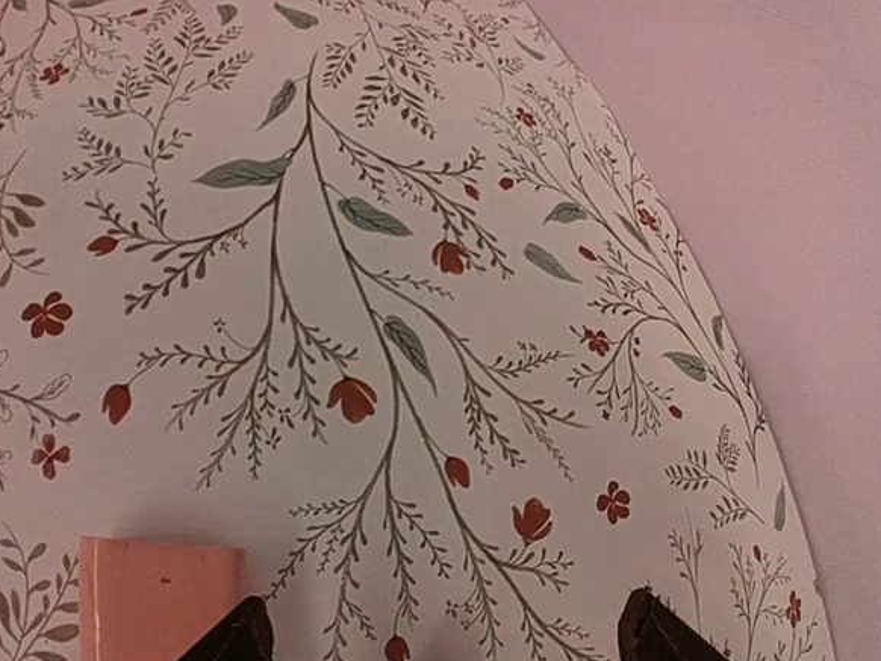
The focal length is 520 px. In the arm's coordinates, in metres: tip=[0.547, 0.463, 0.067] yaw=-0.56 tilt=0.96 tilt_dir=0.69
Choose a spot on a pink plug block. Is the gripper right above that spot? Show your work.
Pink plug block: pixel (153, 596)
Going straight down, the gripper lands at: (370, 615)
Offset right in the image ≈ -0.059 m
Offset up in the image ≈ 0.001 m
Image right, in the arm's axes = (cos(yaw), sin(yaw)) = (cos(-0.56), sin(-0.56)) = (0.847, -0.531)
Image up, in the arm's axes = (-sin(yaw), cos(yaw)) = (0.531, 0.847)
Move = offset right × image right + offset up × image up = -0.059 × (0.847, -0.531) + 0.001 × (0.531, 0.847) = (-0.049, 0.032) m
Goal = tip + move = (0.547, 0.463) + (-0.049, 0.032) = (0.498, 0.495) m
Length of the move = √((-0.049)² + 0.032²) = 0.059 m
Lined up (within 0.02 m)? 0.059 ≥ 0.02, so no
